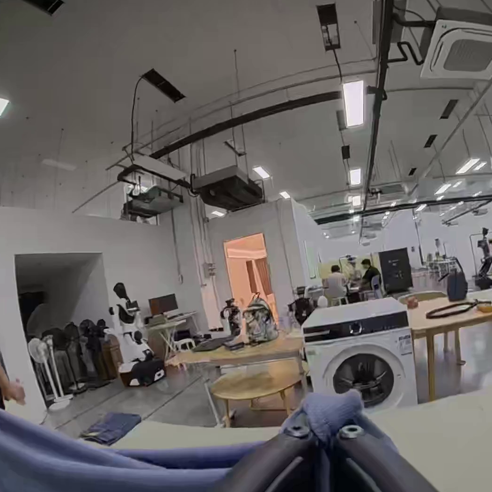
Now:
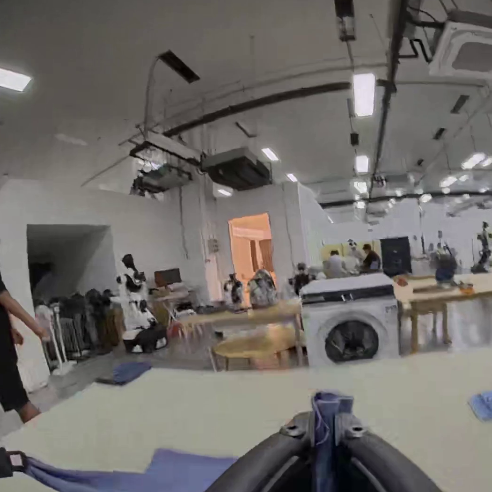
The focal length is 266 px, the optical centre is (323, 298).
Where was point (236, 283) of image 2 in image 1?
[234, 310]
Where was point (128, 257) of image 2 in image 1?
[120, 286]
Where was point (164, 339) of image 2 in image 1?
[161, 371]
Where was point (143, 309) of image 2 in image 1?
[139, 340]
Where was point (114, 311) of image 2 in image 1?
[110, 343]
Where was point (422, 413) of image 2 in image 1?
[462, 482]
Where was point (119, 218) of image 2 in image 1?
[110, 245]
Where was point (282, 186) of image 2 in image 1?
[276, 204]
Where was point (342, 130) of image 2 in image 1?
[333, 144]
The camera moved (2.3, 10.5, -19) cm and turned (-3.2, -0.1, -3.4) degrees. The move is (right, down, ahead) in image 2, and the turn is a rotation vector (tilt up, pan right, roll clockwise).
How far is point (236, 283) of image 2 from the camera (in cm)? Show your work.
Match in image 1: (234, 310)
Lens distortion: small
Without the rotation = (234, 310) rotated by (3.2, 0.1, 3.4) degrees = (234, 290)
Disparity in y = 290 - 283 = 7 px, too small to triangulate
Estimated depth: about 399.9 cm
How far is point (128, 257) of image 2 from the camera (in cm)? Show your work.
Match in image 1: (120, 286)
Lens distortion: too large to triangulate
Estimated depth: about 339.6 cm
